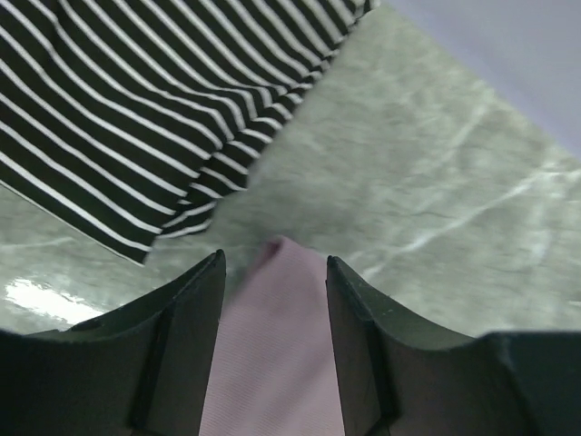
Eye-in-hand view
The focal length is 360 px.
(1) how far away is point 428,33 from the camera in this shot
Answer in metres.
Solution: 0.227 m
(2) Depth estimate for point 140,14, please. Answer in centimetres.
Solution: 15.8 cm
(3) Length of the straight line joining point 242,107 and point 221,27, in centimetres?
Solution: 4.2 cm
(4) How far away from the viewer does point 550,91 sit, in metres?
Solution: 0.233 m
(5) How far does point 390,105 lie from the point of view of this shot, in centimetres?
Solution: 22.5 cm
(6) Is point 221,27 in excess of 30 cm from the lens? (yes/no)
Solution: No
